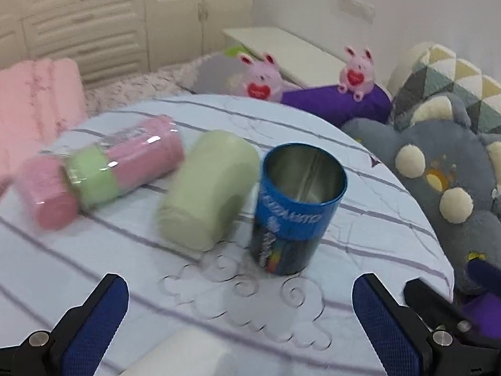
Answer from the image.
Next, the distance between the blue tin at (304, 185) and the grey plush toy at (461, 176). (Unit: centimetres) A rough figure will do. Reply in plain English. approx 63cm
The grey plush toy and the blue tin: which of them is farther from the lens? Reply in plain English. It's the grey plush toy.
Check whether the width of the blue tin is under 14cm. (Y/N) Y.
